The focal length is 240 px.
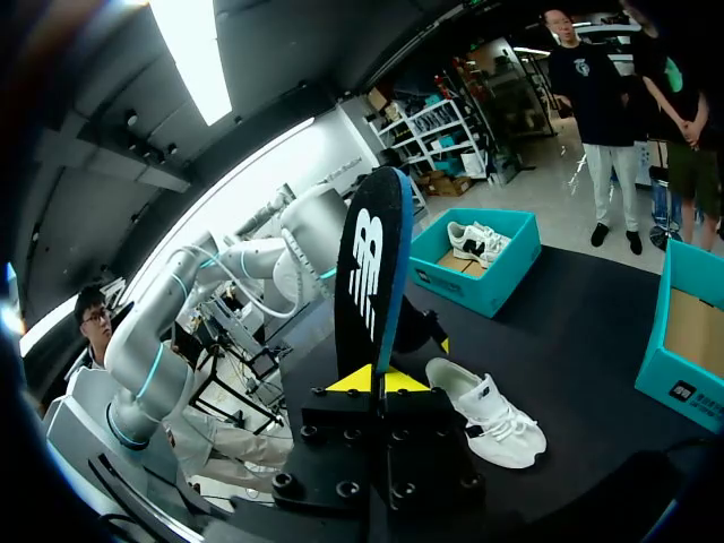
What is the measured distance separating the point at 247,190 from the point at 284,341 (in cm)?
371.2

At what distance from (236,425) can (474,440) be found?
8.349 feet

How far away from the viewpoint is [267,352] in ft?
5.942

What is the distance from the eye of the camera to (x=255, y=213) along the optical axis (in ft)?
4.653

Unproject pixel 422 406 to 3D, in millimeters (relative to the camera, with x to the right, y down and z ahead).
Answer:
(16, 47, 77)

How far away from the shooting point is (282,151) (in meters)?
3.776

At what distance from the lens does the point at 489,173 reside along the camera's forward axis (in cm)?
294.7

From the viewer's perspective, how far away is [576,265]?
49.9 cm

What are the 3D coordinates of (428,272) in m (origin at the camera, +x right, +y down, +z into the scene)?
(0.143, -0.019, 0.697)

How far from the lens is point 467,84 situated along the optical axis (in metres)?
2.157

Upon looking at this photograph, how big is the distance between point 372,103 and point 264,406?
5392 mm

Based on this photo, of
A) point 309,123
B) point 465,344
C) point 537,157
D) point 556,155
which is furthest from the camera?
point 309,123

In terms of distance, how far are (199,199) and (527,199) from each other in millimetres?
5243

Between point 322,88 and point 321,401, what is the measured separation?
5510 millimetres

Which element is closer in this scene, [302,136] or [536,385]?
[536,385]

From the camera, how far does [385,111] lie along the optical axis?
156.98 inches

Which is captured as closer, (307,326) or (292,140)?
(307,326)

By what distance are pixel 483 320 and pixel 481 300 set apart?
7.0 cm

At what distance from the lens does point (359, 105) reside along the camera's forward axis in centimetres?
408.7

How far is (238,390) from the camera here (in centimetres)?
235.9

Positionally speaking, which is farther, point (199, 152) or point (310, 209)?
point (199, 152)

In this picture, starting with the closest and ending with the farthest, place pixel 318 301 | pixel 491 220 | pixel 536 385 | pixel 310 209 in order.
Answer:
pixel 310 209 → pixel 536 385 → pixel 491 220 → pixel 318 301

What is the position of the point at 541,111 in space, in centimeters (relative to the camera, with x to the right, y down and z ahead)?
(328.6, -340.4, 308.7)
